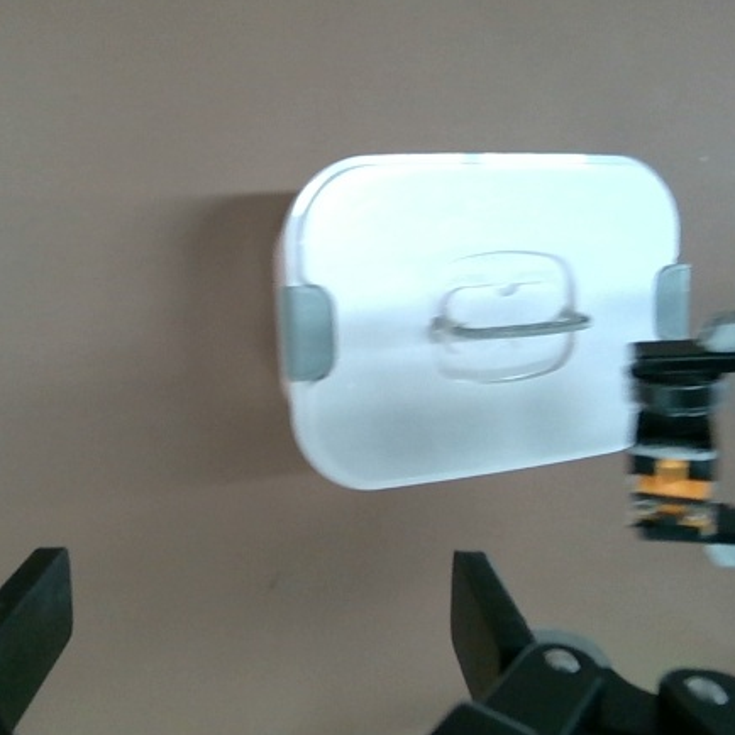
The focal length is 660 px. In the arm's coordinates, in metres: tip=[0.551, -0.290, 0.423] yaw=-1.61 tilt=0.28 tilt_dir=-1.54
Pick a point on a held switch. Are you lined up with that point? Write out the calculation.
Held switch: at (678, 476)
Going straight down, the gripper lands at: (155, 380)
Error right in the picture ≈ 0.171 m
Error up in the picture ≈ 0.002 m
Picture right, in the arm's axes = (cos(yaw), sin(yaw)) = (cos(-1.61), sin(-1.61)) = (-0.039, -0.999)
Picture up, in the arm's axes = (-sin(yaw), cos(yaw)) = (0.999, -0.039)
Move = error right × picture right + error up × picture up = 0.171 × (-0.039, -0.999) + 0.002 × (0.999, -0.039) = (-0.005, -0.171) m
New position = tip + move = (0.551, -0.290) + (-0.005, -0.171) = (0.546, -0.461) m
Length of the move = √((-0.005)² + (-0.171)²) = 0.171 m
Lined up (within 0.02 m)? 0.171 ≥ 0.02, so no
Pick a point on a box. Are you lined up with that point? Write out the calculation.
Box: at (432, 383)
Going straight down, the gripper lands at: (155, 380)
Error right in the picture ≈ 0.187 m
Error up in the picture ≈ 0.007 m
Picture right, in the arm's axes = (cos(yaw), sin(yaw)) = (cos(-1.61), sin(-1.61)) = (-0.039, -0.999)
Picture up, in the arm's axes = (-sin(yaw), cos(yaw)) = (0.999, -0.039)
Move = error right × picture right + error up × picture up = 0.187 × (-0.039, -0.999) + 0.007 × (0.999, -0.039) = (0.000, -0.187) m
New position = tip + move = (0.551, -0.290) + (0.000, -0.187) = (0.551, -0.477) m
Length of the move = √(0.000² + (-0.187)²) = 0.187 m
Lined up (within 0.02 m)? 0.187 ≥ 0.02, so no
